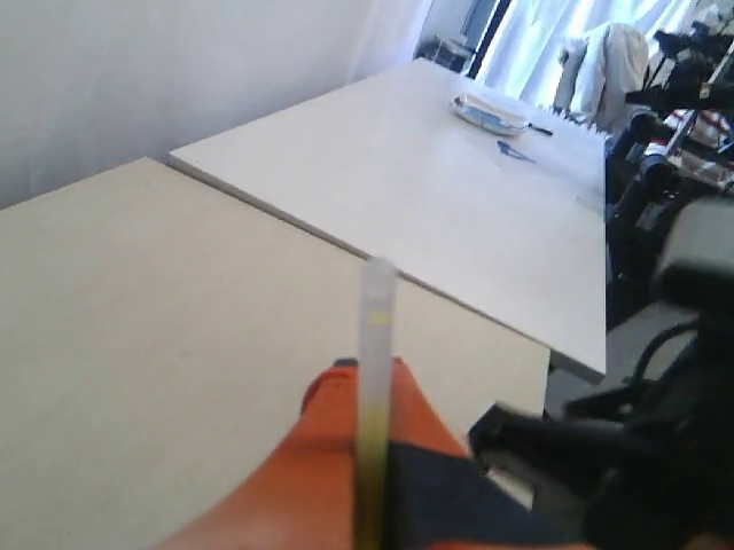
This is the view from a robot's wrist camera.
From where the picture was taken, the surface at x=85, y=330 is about 0.422 m away.
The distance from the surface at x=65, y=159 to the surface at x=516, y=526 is 0.615 m.
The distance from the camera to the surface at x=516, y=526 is 0.063 m.
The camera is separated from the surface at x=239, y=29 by 0.730 m.
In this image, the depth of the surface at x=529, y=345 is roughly 0.574 m.
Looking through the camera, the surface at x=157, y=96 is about 0.651 m away.
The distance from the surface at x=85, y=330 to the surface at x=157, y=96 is 0.330 m.
